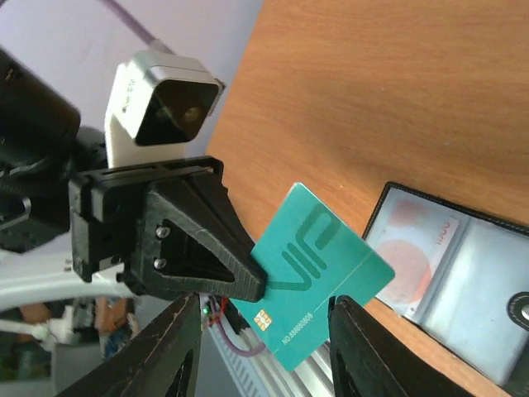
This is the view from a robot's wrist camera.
Should the camera swing left or right to bring the card holder at <458, 258> toward the centre of the view?
=> right
If the picture stays fixed, which way must the frame move to put the card holder at <458, 258> in the centre, left or right?
=> right
